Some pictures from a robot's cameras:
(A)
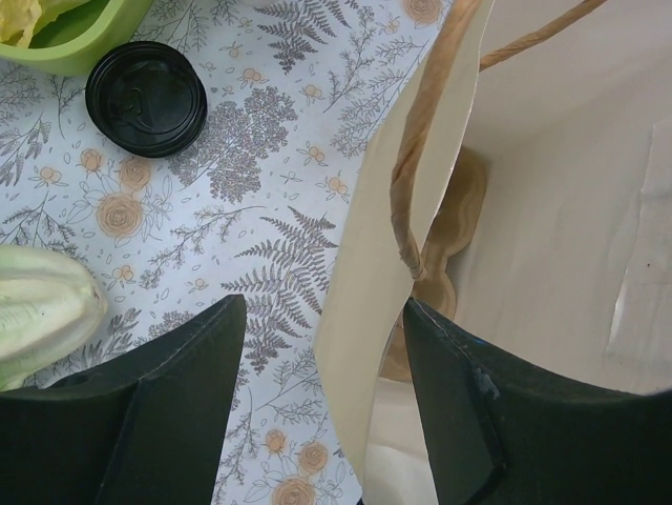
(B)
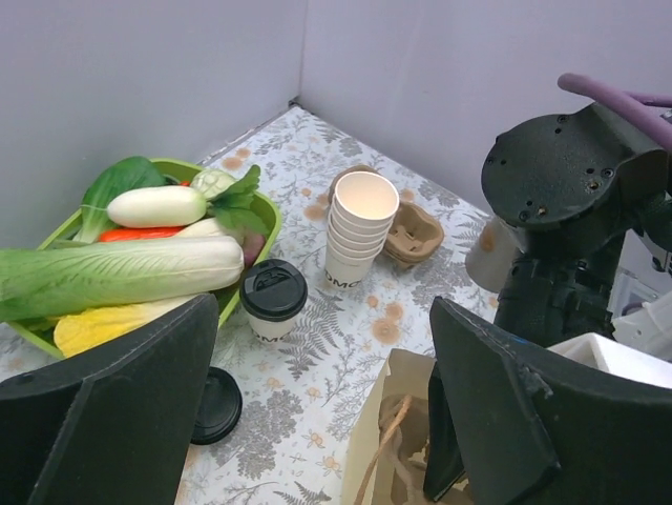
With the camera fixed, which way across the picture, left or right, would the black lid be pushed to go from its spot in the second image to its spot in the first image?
left
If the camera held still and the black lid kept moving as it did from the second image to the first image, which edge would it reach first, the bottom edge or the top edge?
the top edge
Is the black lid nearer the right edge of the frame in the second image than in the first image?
yes
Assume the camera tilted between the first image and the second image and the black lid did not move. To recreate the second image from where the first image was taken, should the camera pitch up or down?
up
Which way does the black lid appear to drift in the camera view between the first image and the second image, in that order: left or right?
right
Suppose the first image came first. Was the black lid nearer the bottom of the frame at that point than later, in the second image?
no
